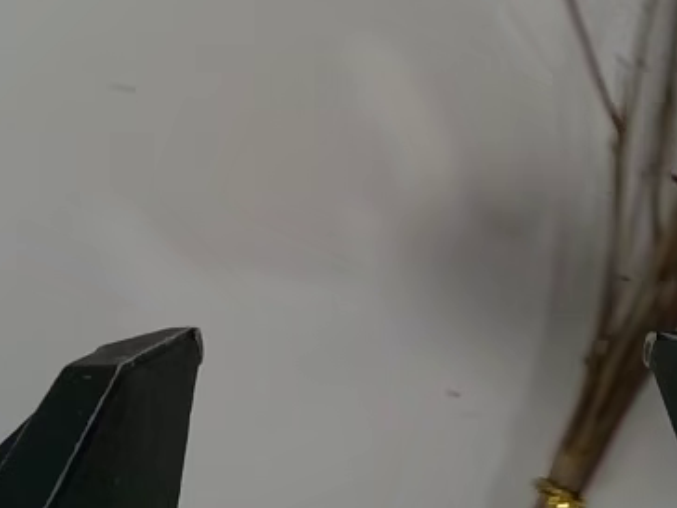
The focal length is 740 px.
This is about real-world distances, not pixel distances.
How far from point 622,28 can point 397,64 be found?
51 millimetres

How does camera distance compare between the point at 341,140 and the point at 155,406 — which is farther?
the point at 341,140

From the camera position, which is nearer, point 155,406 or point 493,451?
point 155,406

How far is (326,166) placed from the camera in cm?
17.5

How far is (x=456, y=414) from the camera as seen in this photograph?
0.555 feet

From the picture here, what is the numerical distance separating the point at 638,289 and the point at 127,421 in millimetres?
122

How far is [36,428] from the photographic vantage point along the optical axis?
69 millimetres

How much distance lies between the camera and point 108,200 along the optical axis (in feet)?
0.61

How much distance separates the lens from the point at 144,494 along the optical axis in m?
0.08

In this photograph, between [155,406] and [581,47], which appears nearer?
[155,406]

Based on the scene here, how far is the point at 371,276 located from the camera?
173 mm

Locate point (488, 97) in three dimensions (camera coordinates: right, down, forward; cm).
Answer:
(3.4, -3.6, 16.8)

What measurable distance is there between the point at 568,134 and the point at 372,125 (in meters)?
0.04

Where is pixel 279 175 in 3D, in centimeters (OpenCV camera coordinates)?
(-1.4, -1.9, 17.7)

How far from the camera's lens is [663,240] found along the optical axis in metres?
0.16

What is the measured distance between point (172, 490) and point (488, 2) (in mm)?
128

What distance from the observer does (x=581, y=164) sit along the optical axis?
16.3cm

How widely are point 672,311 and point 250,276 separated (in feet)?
0.32

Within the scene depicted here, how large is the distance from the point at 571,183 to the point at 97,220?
4.54 inches

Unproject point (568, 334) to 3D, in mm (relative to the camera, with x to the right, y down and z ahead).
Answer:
(52, 18, 164)

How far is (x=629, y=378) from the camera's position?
0.527 feet
